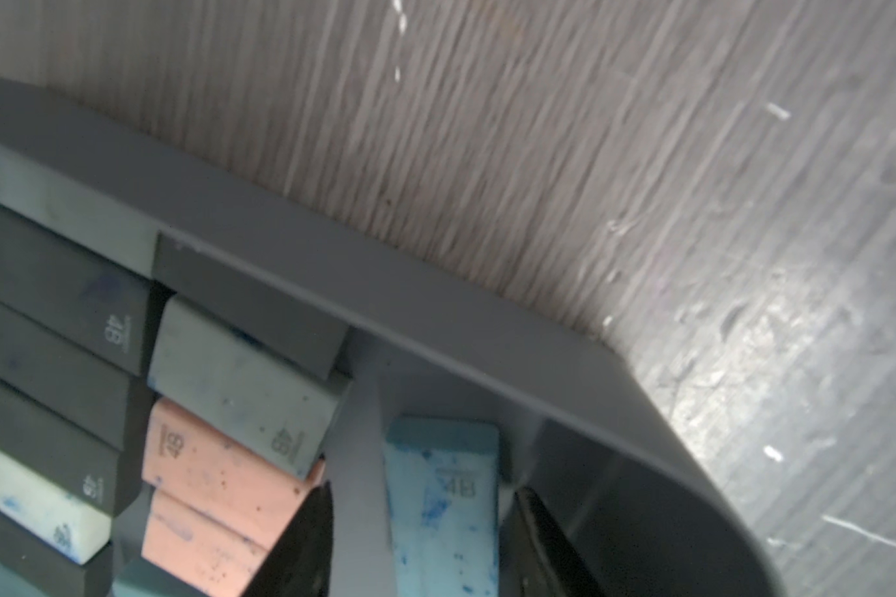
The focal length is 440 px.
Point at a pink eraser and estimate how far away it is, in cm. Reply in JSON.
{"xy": [198, 465], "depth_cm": 11.2}
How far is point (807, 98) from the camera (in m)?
0.072
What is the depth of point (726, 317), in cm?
8.5
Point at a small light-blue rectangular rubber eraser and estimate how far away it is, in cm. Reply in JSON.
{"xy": [441, 457], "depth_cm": 9.5}
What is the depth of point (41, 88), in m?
0.102
